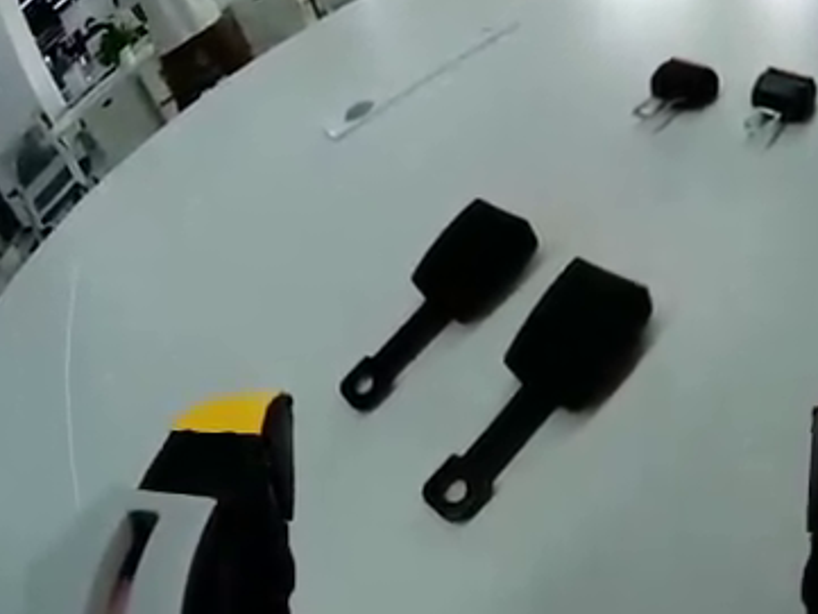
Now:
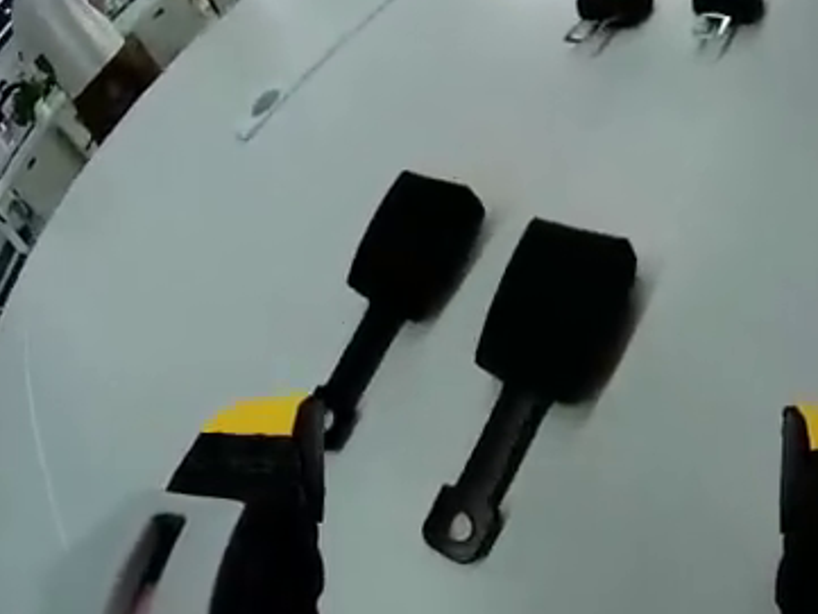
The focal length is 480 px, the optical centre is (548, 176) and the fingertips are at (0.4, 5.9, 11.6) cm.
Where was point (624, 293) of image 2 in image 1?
[636, 329]
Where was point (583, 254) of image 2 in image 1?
[609, 294]
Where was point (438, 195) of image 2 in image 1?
[501, 224]
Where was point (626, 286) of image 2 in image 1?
[639, 324]
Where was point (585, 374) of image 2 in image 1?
[591, 389]
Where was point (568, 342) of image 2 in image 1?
[581, 361]
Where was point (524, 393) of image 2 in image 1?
[537, 395]
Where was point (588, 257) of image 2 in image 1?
[612, 296]
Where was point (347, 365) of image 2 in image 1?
[395, 345]
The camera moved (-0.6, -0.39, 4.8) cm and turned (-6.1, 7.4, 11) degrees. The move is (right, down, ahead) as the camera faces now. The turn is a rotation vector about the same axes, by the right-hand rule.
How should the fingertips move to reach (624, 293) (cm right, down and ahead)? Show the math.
In image 1: (636, 329)
Lens distortion: too large to triangulate
Depth by eye ≈ 20.1 cm
Right of the camera ≈ 3.3 cm
Down from the camera ≈ 5.1 cm
From the fingertips = (right, down, depth) - fingertips = (3.3, 5.1, 20.1) - (0.4, 5.9, 11.6) = (2.9, -0.8, 8.5) cm
Between the fingers? no
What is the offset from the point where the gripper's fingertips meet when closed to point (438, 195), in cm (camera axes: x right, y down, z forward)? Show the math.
In image 1: (501, 224)
Lens distortion: small
Corrected for the turn = (501, 224) rotated by (6.1, -7.4, -11) degrees = (443, 188)
Disparity in y = 188 - 195 = -7 px, too small to triangulate
Depth by eye ≈ 24.6 cm
Right of the camera = (x - centre x) * depth / focal length = (438 - 548) * 24.6 / 480 = -5.6 cm
Down from the camera = (y - centre y) * depth / focal length = (195 - 176) * 24.6 / 480 = 1.0 cm
From the fingertips = (right, down, depth) - fingertips = (-5.6, 1.0, 24.6) - (0.4, 5.9, 11.6) = (-6.0, -4.9, 13.0) cm
Between the fingers? no
